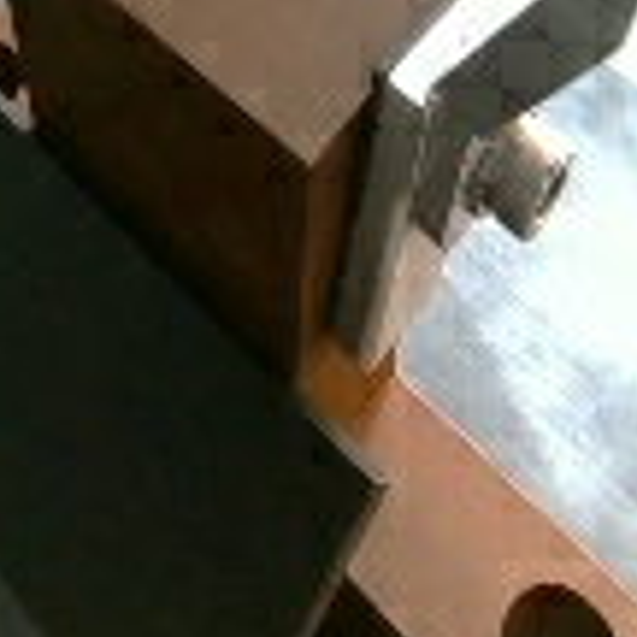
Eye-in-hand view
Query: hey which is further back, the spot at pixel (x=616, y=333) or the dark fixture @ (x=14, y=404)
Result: The spot at pixel (x=616, y=333), it's more distant.
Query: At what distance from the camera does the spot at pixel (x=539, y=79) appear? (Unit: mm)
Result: Roughly 96 millimetres from the viewpoint.
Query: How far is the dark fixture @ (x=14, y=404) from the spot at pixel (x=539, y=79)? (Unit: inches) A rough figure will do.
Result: Estimated: 4 inches.
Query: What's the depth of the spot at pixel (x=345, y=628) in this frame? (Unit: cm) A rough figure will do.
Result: The depth is 17 centimetres.
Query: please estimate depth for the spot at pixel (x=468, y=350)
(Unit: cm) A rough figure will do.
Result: Depth: 38 centimetres.
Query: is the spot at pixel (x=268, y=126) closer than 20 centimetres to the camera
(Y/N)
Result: Y
